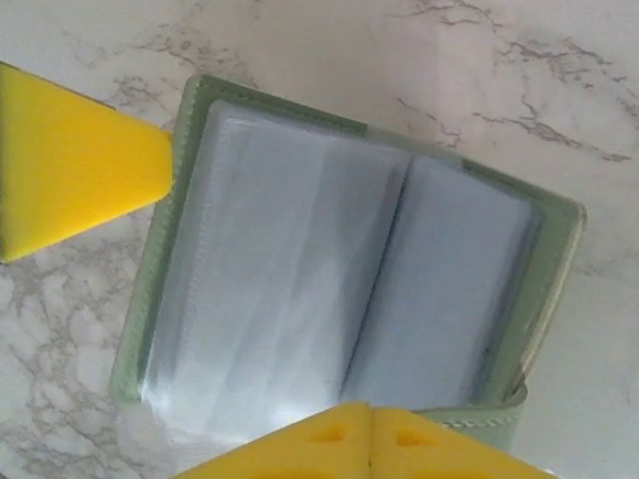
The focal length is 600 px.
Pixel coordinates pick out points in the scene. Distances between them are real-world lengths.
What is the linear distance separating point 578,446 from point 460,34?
0.421 ft

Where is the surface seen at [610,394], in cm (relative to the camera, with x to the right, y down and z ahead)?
(8.1, 4.3, 16.2)

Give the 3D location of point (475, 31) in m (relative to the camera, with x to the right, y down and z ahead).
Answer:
(0.048, -0.065, 0.180)

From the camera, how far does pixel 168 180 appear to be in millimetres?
136

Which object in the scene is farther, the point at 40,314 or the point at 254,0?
the point at 40,314

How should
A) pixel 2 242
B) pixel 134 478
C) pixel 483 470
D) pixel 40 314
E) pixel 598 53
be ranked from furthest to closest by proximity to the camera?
pixel 40 314 → pixel 134 478 → pixel 598 53 → pixel 2 242 → pixel 483 470

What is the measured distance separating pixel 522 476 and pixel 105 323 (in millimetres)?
251

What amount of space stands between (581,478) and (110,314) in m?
0.210

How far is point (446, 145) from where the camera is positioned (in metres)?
0.187

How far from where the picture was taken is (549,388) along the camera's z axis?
0.172 meters

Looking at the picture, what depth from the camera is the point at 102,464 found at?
292 millimetres

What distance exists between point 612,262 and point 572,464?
59 mm

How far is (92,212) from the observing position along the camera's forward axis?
12.1 centimetres

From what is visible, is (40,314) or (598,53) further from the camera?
(40,314)

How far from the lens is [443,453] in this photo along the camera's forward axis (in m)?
0.074

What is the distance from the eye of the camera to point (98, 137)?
121 mm

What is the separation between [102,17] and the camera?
0.926 ft

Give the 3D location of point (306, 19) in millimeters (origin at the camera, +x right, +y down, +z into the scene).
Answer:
(-5, -81, 216)

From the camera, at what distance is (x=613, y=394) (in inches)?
6.38

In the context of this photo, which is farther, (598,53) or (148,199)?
(598,53)

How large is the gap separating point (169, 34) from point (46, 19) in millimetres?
93

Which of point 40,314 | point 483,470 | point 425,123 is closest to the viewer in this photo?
point 483,470

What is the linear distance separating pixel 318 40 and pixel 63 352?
20.1 cm
